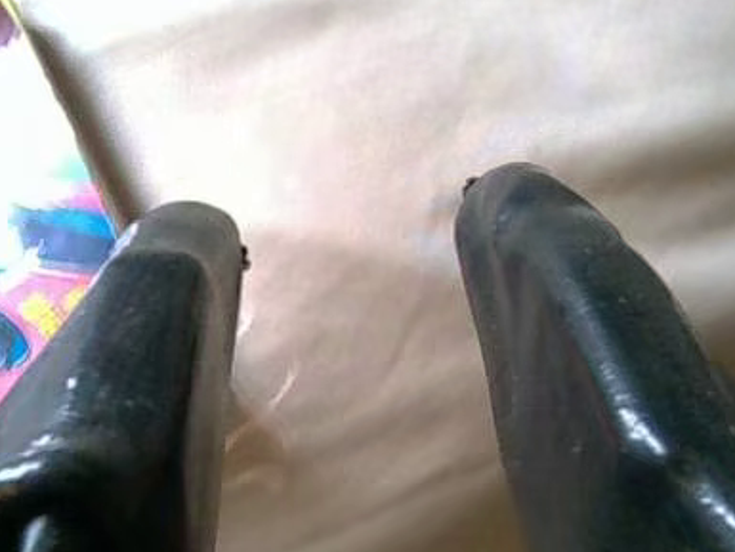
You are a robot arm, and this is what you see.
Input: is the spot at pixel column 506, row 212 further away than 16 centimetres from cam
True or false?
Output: false
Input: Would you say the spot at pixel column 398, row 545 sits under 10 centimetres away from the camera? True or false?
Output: false
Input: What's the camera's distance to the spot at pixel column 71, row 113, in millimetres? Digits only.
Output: 192
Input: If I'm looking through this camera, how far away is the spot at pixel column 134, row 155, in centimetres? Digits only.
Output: 18.4
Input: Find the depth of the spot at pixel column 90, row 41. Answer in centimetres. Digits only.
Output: 20.4
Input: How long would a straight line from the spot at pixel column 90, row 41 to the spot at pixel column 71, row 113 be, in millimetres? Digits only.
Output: 25
